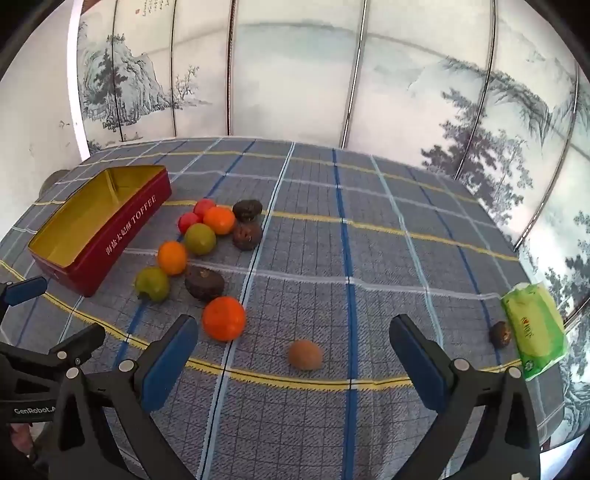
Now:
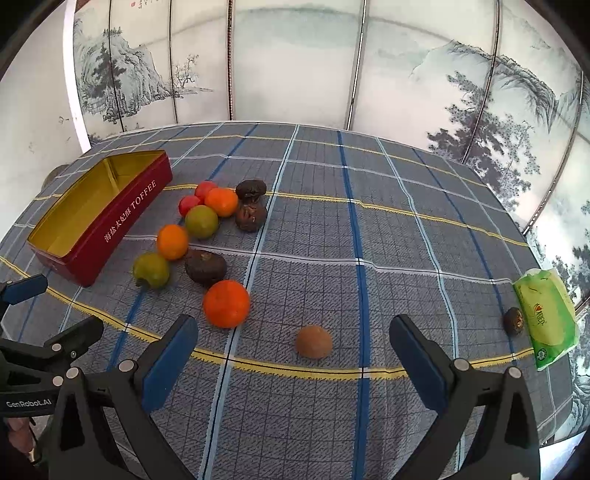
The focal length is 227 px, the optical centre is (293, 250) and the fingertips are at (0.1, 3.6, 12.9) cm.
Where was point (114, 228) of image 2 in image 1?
[115, 241]
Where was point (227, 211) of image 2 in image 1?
[225, 230]
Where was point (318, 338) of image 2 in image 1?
[309, 352]
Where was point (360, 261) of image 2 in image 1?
[350, 280]
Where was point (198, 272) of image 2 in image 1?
[197, 287]
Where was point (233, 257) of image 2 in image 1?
[230, 274]
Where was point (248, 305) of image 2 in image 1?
[244, 320]
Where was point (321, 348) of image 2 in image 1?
[312, 360]
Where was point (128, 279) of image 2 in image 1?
[129, 291]
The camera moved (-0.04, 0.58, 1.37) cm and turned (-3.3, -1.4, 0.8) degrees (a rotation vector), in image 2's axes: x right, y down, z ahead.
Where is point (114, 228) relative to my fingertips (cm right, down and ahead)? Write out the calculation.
In image 1: (115, 241)
Lens distortion: too large to triangulate
Depth ≈ 21.1 cm
Right of the camera ≈ -21.7 cm
Down from the camera ≈ -2.7 cm
From the fingertips = (right, down, depth) - fingertips = (-21.7, -2.7, 21.1) - (0.1, 3.6, 12.9) = (-21.8, -6.3, 8.2) cm
If I closed now, would that point be between the fingertips? no
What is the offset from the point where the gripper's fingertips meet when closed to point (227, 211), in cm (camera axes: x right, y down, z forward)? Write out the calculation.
In image 1: (225, 230)
Lens distortion: small
Corrected for the turn = (225, 230) rotated by (3.3, 1.4, -0.8) degrees = (230, 218)
Parallax in y = 218 - 211 = 7 px, too small to triangulate
Depth ≈ 24.5 cm
Right of the camera ≈ -7.4 cm
Down from the camera ≈ -4.4 cm
From the fingertips = (right, down, depth) - fingertips = (-7.4, -4.4, 24.5) - (0.1, 3.6, 12.9) = (-7.5, -8.0, 11.6) cm
If I closed now, would that point be between the fingertips? no
